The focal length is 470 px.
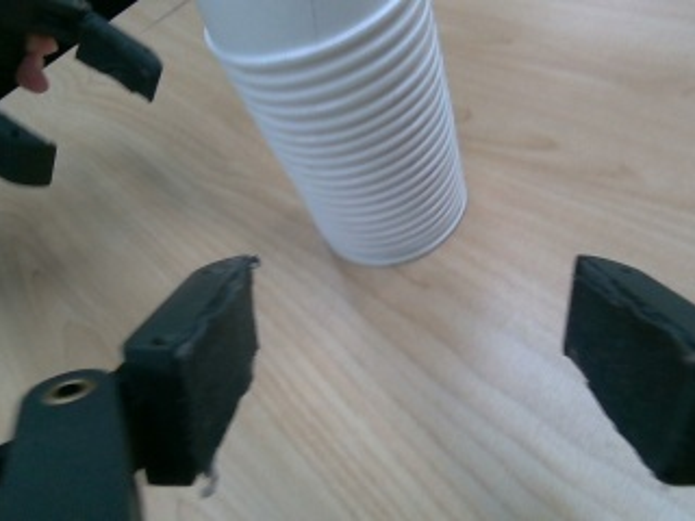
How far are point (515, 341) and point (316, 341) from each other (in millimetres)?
82

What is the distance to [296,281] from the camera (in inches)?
8.88

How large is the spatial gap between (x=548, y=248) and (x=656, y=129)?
3.21 inches

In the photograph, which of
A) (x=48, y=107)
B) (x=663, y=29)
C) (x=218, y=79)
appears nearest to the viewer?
(x=663, y=29)

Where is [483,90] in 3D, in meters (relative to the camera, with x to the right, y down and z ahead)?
(0.076, -0.095, 0.259)

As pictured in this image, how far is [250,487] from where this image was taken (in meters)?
0.18

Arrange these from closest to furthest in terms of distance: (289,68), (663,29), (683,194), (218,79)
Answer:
(289,68), (683,194), (663,29), (218,79)

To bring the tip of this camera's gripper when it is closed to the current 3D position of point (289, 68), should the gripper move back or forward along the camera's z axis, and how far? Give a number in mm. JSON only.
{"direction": "forward", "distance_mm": 23}

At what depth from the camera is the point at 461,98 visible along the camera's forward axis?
0.26 m

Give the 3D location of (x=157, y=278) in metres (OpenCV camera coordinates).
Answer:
(-0.101, 0.010, 0.257)

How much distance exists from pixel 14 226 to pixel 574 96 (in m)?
0.36

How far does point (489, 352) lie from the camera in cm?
17.6

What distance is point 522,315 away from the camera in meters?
0.18

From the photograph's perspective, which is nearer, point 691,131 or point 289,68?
point 289,68

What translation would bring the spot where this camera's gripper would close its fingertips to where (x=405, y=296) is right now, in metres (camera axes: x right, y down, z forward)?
(0.010, 0.009, 0.090)

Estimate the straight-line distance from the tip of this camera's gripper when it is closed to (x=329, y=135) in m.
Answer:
0.07

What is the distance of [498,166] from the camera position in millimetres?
225

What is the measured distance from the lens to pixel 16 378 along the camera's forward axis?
249 millimetres

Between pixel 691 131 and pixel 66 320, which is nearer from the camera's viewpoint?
pixel 691 131

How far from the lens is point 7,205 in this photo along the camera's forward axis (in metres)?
0.35

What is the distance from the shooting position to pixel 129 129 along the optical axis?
354 millimetres

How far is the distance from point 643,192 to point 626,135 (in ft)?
0.11

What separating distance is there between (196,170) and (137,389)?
0.828 ft

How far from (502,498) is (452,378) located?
0.04 m

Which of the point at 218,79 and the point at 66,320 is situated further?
the point at 218,79

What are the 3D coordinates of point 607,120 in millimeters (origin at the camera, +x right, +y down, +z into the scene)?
(125, -67, 219)

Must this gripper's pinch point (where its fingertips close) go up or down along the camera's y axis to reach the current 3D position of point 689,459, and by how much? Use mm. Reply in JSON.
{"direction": "down", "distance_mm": 23}
